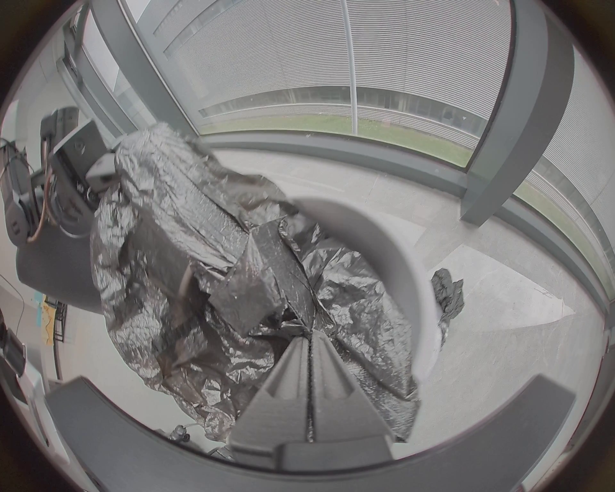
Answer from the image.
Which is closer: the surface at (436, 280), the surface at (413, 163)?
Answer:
The surface at (436, 280).
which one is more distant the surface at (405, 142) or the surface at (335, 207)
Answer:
The surface at (405, 142).
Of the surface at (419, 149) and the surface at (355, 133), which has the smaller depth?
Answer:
The surface at (419, 149).
